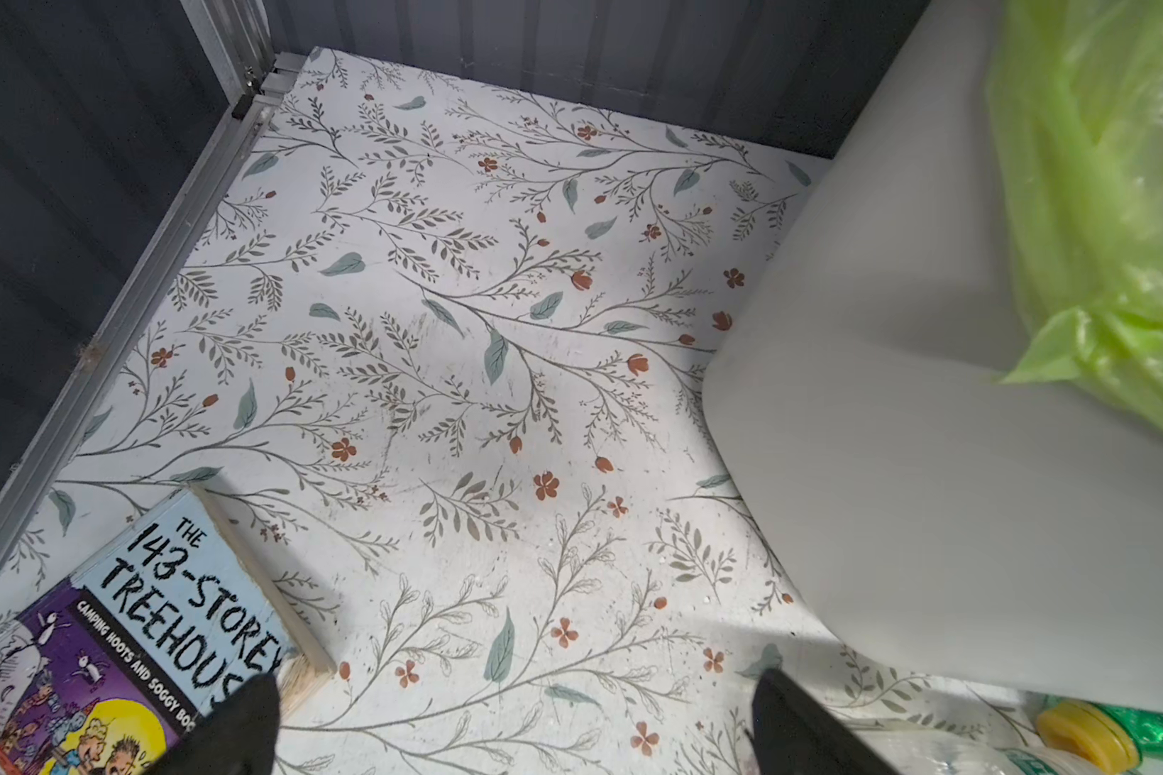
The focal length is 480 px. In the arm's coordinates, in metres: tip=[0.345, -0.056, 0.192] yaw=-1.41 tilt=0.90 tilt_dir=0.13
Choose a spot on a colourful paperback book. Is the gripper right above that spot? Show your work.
Colourful paperback book: pixel (127, 627)
Going straight down, the gripper lands at: (493, 679)
Offset right in the picture ~ -0.181 m
Offset up in the picture ~ 0.023 m
Picture right, in the arm's axes = (cos(yaw), sin(yaw)) = (cos(-1.41), sin(-1.41)) = (0.160, -0.987)
Picture up, in the arm's axes = (-sin(yaw), cos(yaw)) = (0.987, 0.160)
Move = offset right * picture right + offset up * picture up = -0.181 * (0.160, -0.987) + 0.023 * (0.987, 0.160) = (-0.006, 0.182) m
Goal = tip + move = (0.345, -0.056) + (-0.006, 0.182) = (0.339, 0.126) m
Distance to move = sqrt((-0.006)**2 + 0.182**2) = 0.182 m
Lined up (within 0.02 m)? 0.182 >= 0.02, so no
